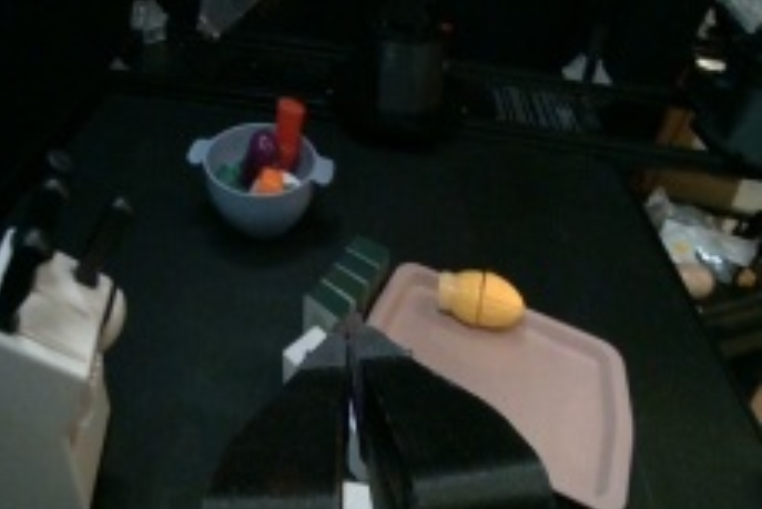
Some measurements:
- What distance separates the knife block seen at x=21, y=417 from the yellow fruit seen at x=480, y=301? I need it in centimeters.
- 34.8 cm
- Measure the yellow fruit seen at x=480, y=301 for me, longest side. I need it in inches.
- 3.0 in
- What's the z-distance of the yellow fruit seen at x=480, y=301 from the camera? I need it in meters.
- 0.458 m
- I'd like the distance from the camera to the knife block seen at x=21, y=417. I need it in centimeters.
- 29.0 cm
